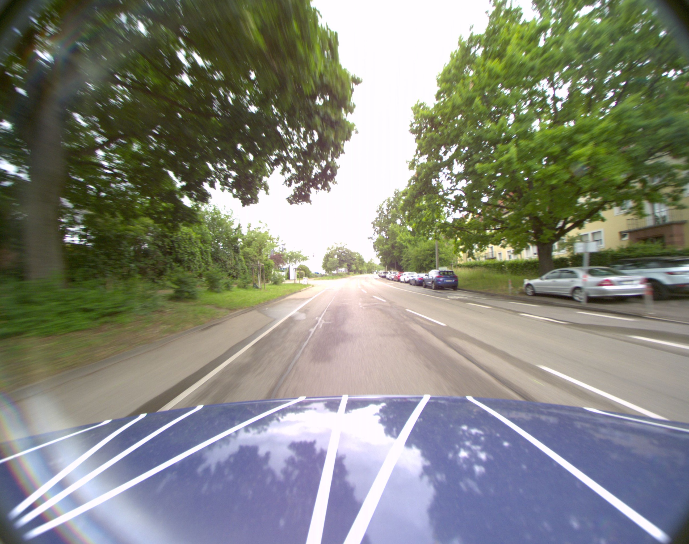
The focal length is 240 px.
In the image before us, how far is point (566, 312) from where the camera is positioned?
925 centimetres

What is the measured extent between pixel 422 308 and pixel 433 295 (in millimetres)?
6129

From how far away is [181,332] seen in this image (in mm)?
6482

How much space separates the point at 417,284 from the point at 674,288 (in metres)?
16.7

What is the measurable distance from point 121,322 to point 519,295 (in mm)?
16755

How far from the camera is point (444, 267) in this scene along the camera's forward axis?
116 feet

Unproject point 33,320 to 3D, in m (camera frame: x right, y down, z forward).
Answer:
(-5.60, 0.82, 4.34)

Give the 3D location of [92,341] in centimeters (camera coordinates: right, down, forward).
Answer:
(-520, 137, 496)

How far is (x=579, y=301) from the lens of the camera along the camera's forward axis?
386 inches

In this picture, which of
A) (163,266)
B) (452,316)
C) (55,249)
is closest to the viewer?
(55,249)

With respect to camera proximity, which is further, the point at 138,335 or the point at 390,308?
the point at 390,308

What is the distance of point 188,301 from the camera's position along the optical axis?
33.2 ft

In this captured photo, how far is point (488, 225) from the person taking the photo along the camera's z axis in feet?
69.6

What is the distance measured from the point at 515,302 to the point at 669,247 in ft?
53.9

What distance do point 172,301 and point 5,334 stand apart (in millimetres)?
5623

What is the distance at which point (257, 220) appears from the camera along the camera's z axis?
1766cm

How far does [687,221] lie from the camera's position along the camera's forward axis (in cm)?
1729

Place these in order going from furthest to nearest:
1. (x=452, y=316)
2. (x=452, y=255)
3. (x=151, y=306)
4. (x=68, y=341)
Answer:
(x=452, y=255) > (x=452, y=316) > (x=151, y=306) > (x=68, y=341)

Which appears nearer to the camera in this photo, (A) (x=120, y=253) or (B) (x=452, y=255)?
(A) (x=120, y=253)

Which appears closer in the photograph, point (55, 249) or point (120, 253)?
point (55, 249)

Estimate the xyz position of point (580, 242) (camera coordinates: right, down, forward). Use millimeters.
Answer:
(21699, -2946, 22355)

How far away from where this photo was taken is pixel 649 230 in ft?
62.3

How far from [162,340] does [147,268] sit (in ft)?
33.2
